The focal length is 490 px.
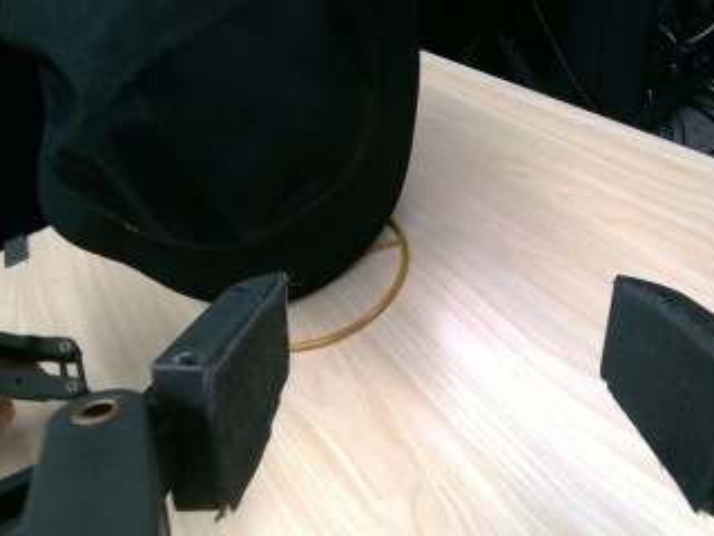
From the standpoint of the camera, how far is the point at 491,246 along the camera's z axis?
14.62 inches

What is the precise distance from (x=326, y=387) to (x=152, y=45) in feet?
0.722

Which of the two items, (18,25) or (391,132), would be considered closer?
(18,25)

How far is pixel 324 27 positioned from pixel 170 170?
0.305 feet

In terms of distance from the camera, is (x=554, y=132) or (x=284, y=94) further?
(x=554, y=132)

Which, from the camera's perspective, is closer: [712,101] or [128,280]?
[128,280]

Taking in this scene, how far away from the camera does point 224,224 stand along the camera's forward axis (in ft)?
0.815

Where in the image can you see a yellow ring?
(378, 293)

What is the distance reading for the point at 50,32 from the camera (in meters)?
0.201

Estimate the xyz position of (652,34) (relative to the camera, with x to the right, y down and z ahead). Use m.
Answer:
(0.720, -0.569, 1.116)

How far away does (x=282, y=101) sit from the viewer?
21.8cm

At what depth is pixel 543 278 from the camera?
1.111 feet

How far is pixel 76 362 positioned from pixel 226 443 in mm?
249

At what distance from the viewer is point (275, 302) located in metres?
0.090

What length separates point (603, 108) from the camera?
52.00 inches

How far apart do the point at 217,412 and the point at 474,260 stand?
318 mm

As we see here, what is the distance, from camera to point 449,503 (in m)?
0.258

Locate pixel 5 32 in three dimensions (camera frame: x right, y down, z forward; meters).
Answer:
(-0.145, -0.098, 0.213)
